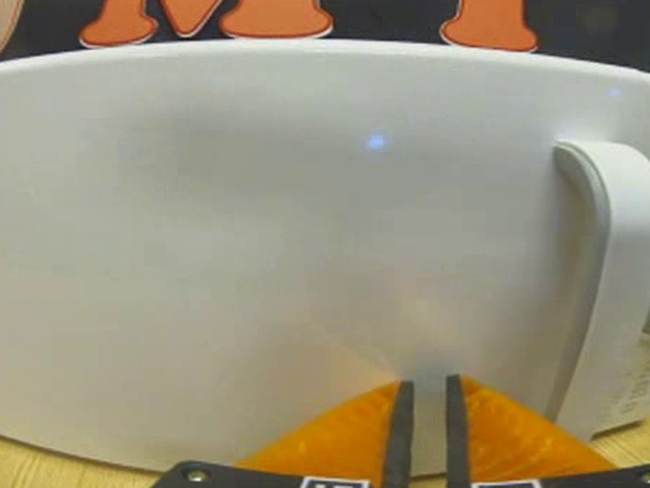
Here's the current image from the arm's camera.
Prompt: What's the 3D distance the point at (350,22) to the point at (562,232)?
Response: roughly 588 mm

Prompt: Depth to the point at (211,241), please.
Response: roughly 139 mm

Prompt: Report the depth value at the point at (266,268).
Response: roughly 143 mm

Prompt: Measure how far the point at (266,268) and the point at (317,288) are from each other.
Response: roughly 18 mm

Prompt: farther from camera: the point at (350,22) than the point at (303,184)?
Response: yes

Prompt: From this vantage point, how far off is the point at (317,288)?
Response: roughly 146 mm

